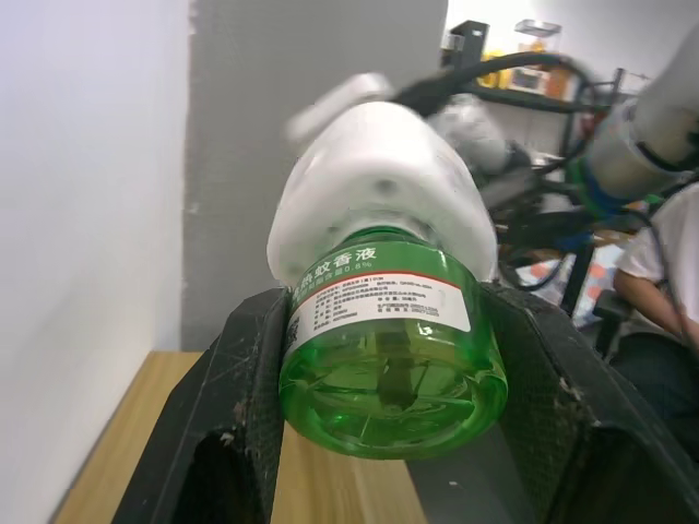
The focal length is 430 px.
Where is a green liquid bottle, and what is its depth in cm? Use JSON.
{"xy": [394, 376], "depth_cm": 7.0}
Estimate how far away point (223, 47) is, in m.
0.55
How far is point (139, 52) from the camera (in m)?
0.41
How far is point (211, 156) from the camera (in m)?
0.59
